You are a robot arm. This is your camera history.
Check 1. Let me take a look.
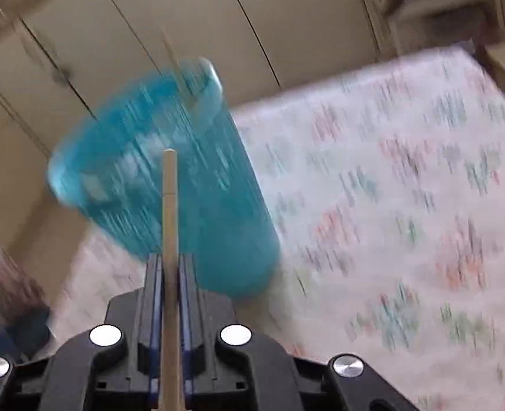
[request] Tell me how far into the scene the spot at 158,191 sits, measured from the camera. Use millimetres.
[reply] The camera is 194 mm from the spot at 158,191.
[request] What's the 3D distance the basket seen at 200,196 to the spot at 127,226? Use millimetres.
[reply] They're about 49 mm apart.
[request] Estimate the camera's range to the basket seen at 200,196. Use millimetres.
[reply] It's 216 mm away.
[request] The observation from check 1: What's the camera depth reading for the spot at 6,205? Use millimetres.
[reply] Approximately 1231 mm.
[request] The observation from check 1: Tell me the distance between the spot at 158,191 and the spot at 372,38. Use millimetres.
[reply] Around 1095 mm.
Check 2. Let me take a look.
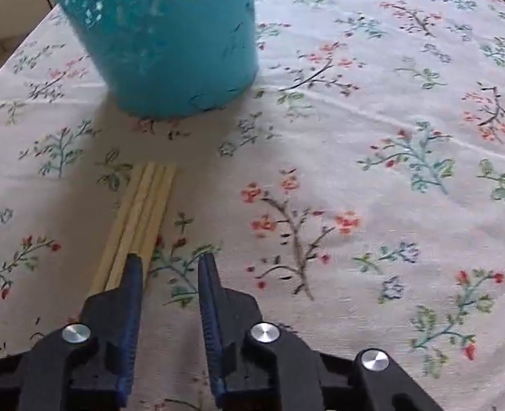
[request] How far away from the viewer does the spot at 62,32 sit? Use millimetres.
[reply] Roughly 286 mm from the viewpoint.
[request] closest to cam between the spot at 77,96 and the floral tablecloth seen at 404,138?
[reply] Closer: the floral tablecloth seen at 404,138
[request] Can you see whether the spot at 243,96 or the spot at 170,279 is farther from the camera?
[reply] That would be the spot at 243,96.
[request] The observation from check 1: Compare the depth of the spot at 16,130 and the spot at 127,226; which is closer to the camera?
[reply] The spot at 127,226 is nearer the lens.
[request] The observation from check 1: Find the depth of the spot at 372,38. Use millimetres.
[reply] That's 1038 mm.
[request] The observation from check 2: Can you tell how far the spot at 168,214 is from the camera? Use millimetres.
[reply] The spot at 168,214 sits about 161 mm away.
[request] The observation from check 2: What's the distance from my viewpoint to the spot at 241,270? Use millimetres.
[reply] Its depth is about 142 mm.
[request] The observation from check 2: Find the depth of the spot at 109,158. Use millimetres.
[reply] 184 mm.
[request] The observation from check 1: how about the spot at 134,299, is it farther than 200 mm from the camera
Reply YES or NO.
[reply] NO.
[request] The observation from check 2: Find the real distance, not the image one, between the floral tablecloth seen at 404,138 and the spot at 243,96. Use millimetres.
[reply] They're about 96 mm apart.
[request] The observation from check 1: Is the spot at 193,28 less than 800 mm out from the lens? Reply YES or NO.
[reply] NO.
